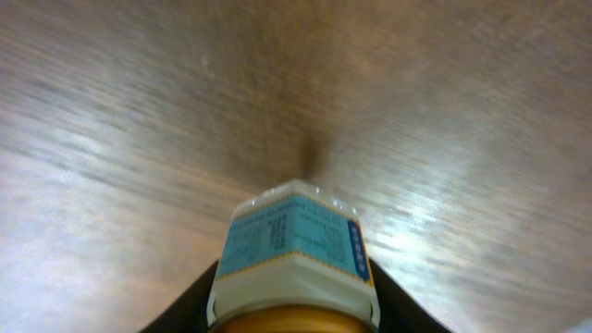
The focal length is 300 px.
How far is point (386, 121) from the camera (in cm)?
10.5
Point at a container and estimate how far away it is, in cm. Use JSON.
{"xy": [292, 286], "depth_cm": 6.1}
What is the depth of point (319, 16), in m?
0.089
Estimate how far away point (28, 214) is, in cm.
13.6
